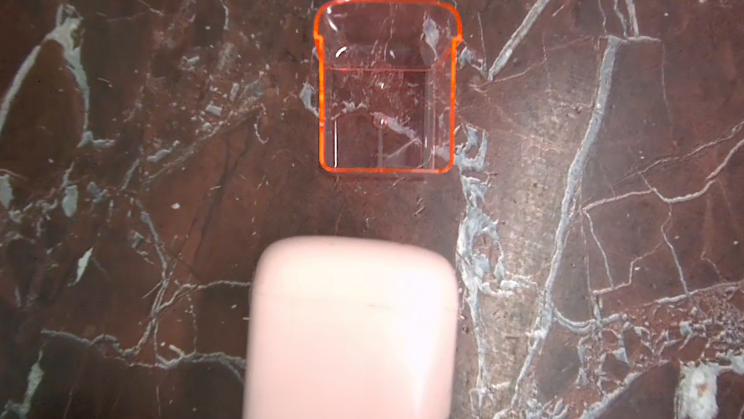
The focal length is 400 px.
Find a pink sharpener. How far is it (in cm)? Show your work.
Location: (355, 305)
Endpoints: (245, 393), (449, 409)
Apparent size = √((449 − 245)² + (409 − 393)²) = 205 px
True size ≈ 5.0 cm
Depth = focal length × true size / apparent size = 400 × 5.0 / 205 = 9.8 cm
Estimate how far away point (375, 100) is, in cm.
18.1
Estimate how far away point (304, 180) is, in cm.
17.9
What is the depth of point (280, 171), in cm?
17.9
